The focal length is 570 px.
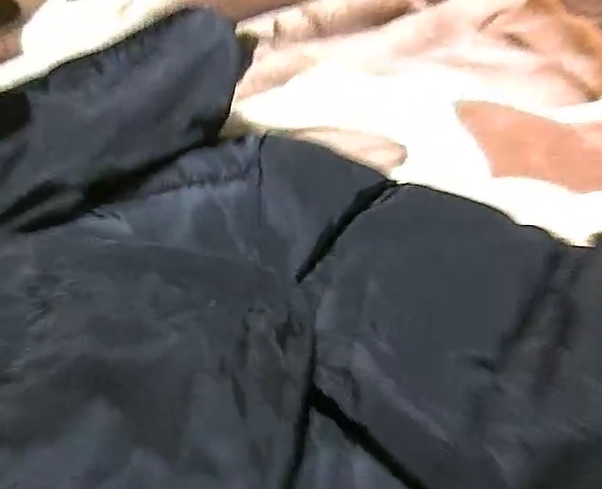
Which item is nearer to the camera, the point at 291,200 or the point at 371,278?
the point at 371,278

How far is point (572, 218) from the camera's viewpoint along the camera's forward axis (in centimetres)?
30.5

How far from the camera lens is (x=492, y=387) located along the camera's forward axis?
0.600 feet

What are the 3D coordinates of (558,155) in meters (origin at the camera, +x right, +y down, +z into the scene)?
(0.171, -0.068, 0.354)

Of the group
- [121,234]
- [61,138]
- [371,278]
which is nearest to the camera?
[371,278]

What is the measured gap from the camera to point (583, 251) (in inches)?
9.48

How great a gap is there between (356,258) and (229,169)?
8.5 centimetres

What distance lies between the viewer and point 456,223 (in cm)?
25.1

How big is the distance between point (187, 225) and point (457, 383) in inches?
5.53

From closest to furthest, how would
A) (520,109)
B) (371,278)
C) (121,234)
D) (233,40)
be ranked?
1. (371,278)
2. (121,234)
3. (233,40)
4. (520,109)

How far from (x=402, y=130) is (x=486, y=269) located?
7.19 inches

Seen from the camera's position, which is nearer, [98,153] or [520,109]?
[98,153]

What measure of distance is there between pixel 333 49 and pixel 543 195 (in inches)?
10.12

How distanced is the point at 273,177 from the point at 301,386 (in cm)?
11.7

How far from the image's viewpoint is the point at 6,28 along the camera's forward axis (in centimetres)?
56.7

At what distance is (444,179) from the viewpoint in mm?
337

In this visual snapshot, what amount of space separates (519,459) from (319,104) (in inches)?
12.60

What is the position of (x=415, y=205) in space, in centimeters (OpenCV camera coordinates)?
(5.3, -2.0, 26.2)

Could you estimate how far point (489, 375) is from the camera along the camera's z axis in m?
0.188

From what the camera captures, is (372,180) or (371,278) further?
(372,180)

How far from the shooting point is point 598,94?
0.428 metres

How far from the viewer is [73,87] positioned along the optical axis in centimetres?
32.6

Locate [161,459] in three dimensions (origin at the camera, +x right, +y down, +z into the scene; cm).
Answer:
(-4.4, 6.7, 16.7)
